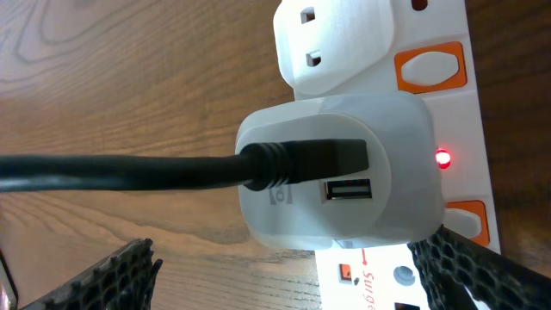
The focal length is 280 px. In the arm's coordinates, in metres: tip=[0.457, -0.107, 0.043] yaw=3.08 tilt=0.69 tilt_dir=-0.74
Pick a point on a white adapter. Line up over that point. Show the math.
White adapter: at (301, 215)
Spot straight below the gripper: (273, 256)
Offset right in the picture ≈ 0.012 m
Offset up in the picture ≈ 0.016 m
Picture right, in the arm's axes = (cos(yaw), sin(yaw)) = (cos(3.08), sin(3.08)) = (-0.998, 0.062)
Picture up, in the arm's axes = (-sin(yaw), cos(yaw)) = (-0.062, -0.998)
Move = offset right × picture right + offset up × picture up = 0.012 × (-0.998, 0.062) + 0.016 × (-0.062, -0.998) = (-0.013, -0.015) m
Target = tip + move = (0.457, -0.107) + (-0.013, -0.015) = (0.444, -0.122) m
Distance to move = √((-0.013)² + (-0.015)²) = 0.01985 m
Already lined up (within 0.02 m)? 0.01985 < 0.02, so yes
